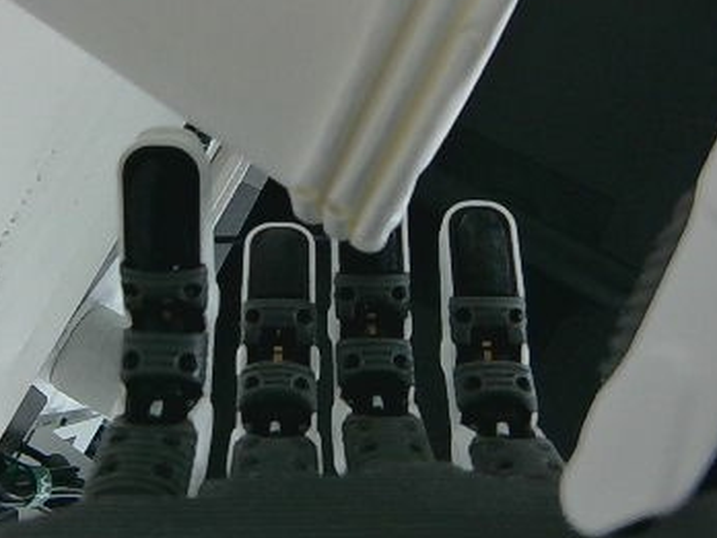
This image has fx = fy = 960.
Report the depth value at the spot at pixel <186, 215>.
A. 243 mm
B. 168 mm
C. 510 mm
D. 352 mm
B.
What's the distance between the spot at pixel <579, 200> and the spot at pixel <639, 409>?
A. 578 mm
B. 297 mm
A.
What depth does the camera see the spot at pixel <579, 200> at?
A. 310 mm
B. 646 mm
B.
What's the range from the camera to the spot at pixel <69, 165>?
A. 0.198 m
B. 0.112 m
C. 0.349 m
C.
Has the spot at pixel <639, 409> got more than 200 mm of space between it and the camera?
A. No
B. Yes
A.
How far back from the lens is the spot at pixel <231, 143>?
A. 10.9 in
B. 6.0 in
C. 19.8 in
B.
